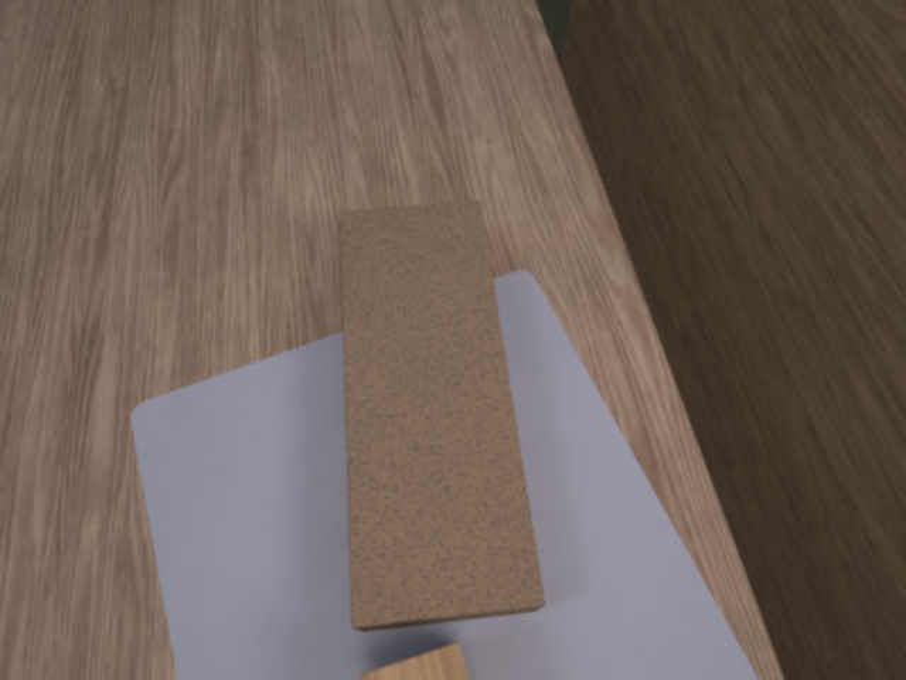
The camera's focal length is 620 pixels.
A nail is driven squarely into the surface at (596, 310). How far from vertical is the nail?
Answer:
about 0°
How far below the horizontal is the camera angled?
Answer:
about 63°
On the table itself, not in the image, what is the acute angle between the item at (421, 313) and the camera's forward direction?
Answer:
about 6°
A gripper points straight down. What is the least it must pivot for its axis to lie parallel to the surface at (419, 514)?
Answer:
about 90°
